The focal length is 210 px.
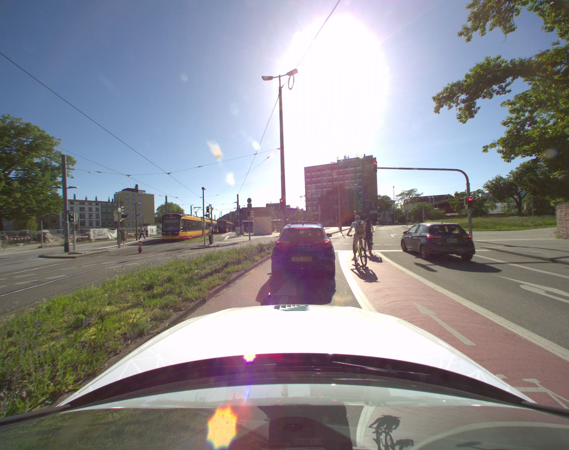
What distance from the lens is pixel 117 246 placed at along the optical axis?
20077 mm

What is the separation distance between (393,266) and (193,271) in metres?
6.54

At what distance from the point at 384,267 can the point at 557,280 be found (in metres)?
3.98

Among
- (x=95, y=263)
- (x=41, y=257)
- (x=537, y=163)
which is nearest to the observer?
(x=95, y=263)

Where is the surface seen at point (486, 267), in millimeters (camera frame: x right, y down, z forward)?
(6450, 1405, 6944)

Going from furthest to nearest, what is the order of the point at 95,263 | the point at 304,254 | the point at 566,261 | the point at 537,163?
the point at 537,163, the point at 95,263, the point at 566,261, the point at 304,254

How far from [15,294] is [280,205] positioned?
38.7 feet

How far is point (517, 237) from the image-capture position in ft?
51.1

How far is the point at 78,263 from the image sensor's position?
34.4 ft

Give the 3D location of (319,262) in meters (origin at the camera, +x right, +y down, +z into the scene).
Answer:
(0.81, 1.01, 5.54)

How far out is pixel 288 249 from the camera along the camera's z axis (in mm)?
5682

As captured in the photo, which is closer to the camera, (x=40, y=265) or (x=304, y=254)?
(x=304, y=254)

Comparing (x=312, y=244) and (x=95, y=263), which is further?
(x=95, y=263)

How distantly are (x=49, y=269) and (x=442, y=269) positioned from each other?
49.6 feet

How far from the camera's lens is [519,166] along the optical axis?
12593 millimetres

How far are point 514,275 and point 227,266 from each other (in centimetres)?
835

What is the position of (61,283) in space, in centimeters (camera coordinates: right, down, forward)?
(-679, 177, 637)

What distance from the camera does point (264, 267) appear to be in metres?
7.59

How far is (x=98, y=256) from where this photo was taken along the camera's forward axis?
1296 centimetres

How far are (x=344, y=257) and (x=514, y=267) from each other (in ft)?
17.7

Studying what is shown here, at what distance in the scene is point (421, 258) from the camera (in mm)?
8824

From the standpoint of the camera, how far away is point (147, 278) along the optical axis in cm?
507
